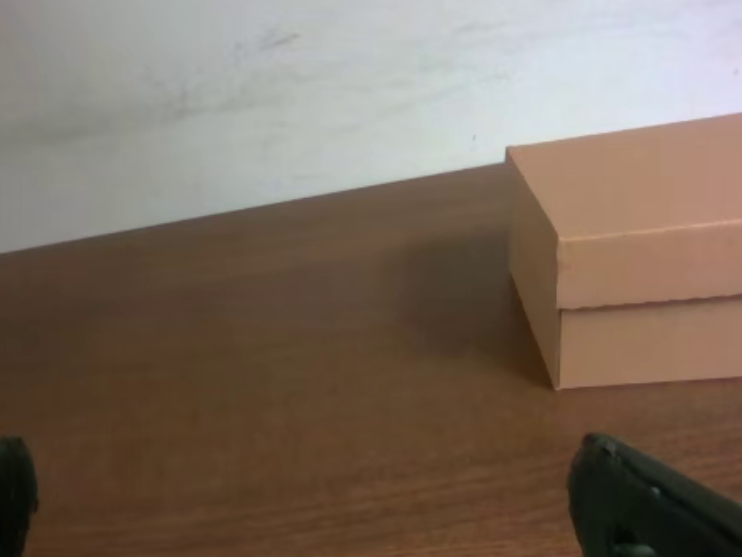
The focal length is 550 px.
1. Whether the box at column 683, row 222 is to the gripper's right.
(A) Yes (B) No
(A) Yes
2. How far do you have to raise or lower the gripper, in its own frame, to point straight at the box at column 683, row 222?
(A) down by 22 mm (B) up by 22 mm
(A) down by 22 mm
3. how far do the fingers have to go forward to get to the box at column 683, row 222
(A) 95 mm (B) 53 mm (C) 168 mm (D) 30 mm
(C) 168 mm
